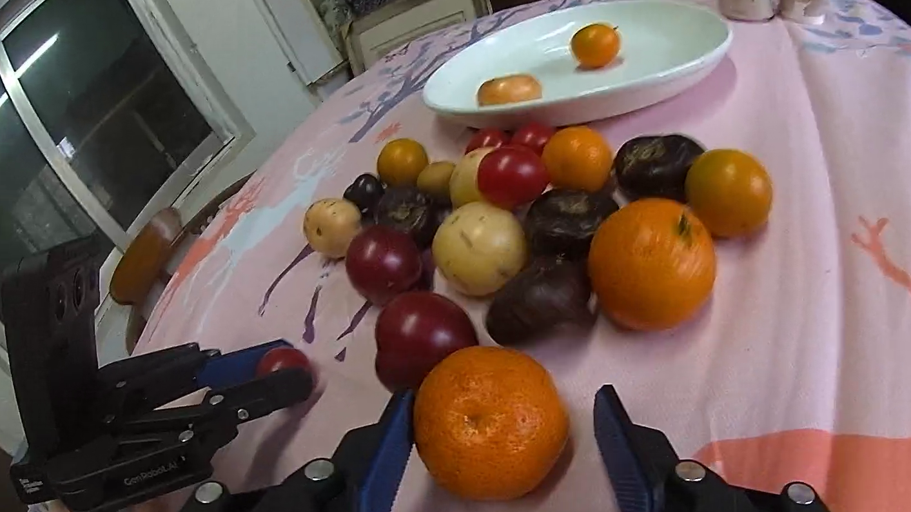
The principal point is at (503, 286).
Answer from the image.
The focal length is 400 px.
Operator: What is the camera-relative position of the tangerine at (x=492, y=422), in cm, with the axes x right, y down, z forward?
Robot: (-0.4, 3.3, 9.7)
